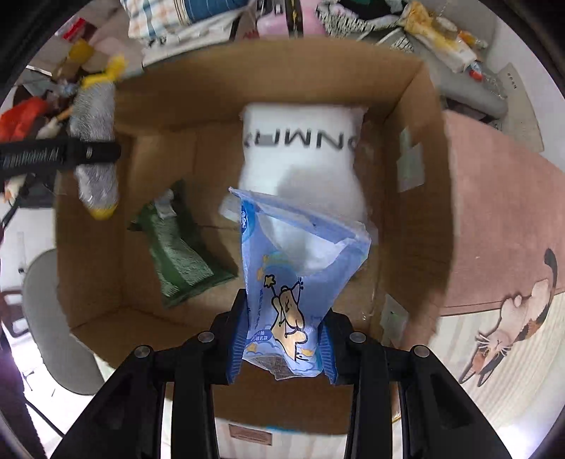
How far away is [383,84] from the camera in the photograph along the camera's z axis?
118mm

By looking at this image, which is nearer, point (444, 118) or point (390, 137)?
point (444, 118)

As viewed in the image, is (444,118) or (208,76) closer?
(444,118)

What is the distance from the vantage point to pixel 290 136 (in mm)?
140

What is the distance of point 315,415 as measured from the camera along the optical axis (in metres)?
0.120

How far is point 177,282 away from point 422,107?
243 mm

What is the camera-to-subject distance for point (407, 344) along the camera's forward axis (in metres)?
0.114

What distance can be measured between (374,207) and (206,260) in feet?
0.550

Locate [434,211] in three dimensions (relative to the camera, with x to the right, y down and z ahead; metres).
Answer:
(0.089, -0.016, 0.103)

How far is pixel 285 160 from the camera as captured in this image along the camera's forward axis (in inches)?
5.63

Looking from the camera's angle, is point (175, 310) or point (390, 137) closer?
point (390, 137)

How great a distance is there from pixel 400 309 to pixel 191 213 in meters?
0.215

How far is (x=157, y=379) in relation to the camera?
5.7cm

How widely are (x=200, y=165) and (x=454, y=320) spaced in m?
0.348

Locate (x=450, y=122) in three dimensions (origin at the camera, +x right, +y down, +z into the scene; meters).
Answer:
(0.091, -0.063, 0.077)

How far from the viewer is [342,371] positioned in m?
0.062

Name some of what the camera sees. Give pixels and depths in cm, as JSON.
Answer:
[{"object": "white pillow", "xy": [300, 159], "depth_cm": 14.1}, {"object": "blue tissue pack", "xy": [286, 300], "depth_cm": 9.3}, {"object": "green packet", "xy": [177, 244], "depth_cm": 18.4}]

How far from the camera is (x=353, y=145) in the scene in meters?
0.136
